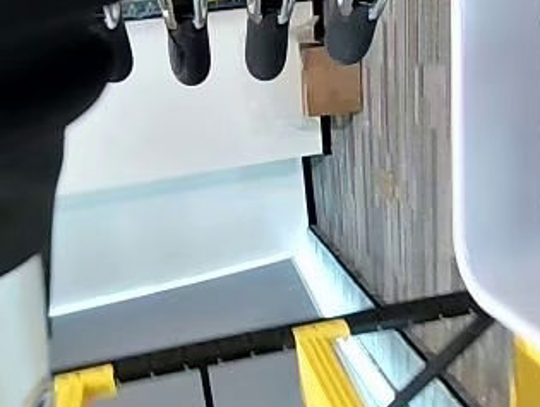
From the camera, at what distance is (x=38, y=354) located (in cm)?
7.4

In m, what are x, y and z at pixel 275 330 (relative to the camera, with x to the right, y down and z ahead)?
(0.006, 0.168, 0.737)

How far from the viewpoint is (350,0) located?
0.454 feet

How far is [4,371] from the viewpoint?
68 millimetres

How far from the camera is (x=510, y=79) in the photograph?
0.37 m

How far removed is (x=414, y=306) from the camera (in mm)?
748

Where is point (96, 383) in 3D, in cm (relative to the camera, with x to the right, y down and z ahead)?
(-22.1, 22.9, 69.5)

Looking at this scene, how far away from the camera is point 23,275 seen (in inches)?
2.58

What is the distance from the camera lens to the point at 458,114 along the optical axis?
378 mm

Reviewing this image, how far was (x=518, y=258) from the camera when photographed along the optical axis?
411mm

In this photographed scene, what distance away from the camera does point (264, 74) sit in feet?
0.63
